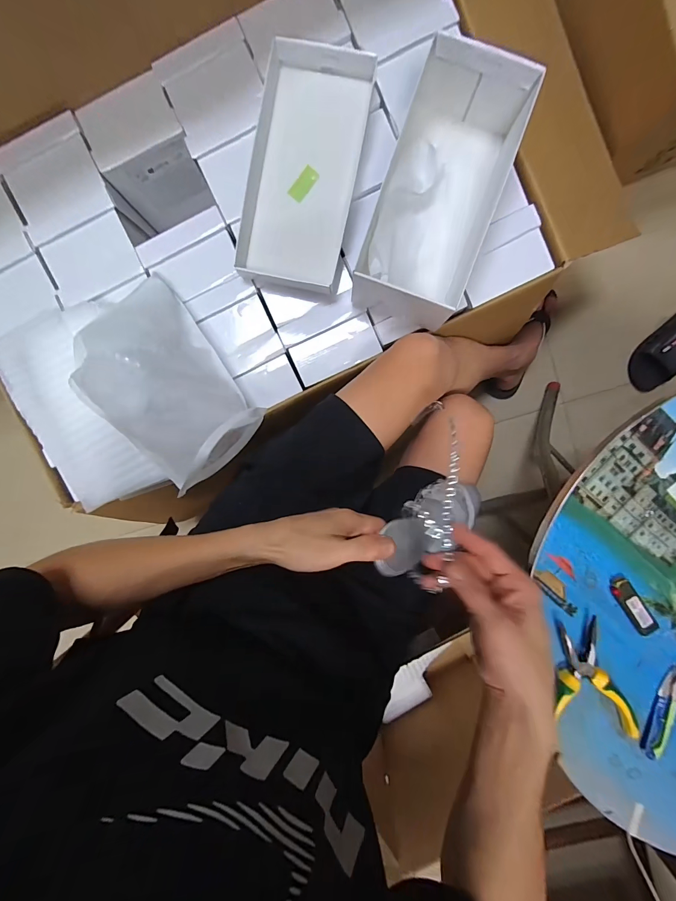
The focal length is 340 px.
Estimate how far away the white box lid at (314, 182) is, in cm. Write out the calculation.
Endpoints: (326, 44), (282, 290)
Actual size ≈ 36.0 cm
Size in the image = √((326 − 282)² + (290 − 44)²) = 250 px
Depth = focal length × actual size / size in the image = 340 × 36.0 / 250 = 49.0 cm
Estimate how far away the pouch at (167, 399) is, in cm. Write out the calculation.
Endpoints: (103, 311), (219, 470)
Actual size ≈ 27.3 cm
Size in the image = √((219 − 103)² + (470 − 311)²) = 197 px
Depth = focal length × actual size / size in the image = 340 × 27.3 / 197 = 47.1 cm
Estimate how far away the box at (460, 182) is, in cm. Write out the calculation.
Endpoints: (491, 45), (395, 317)
Actual size ≈ 39.2 cm
Size in the image = √((491 − 395)² + (317 − 45)²) = 288 px
Depth = focal length × actual size / size in the image = 340 × 39.2 / 288 = 46.3 cm
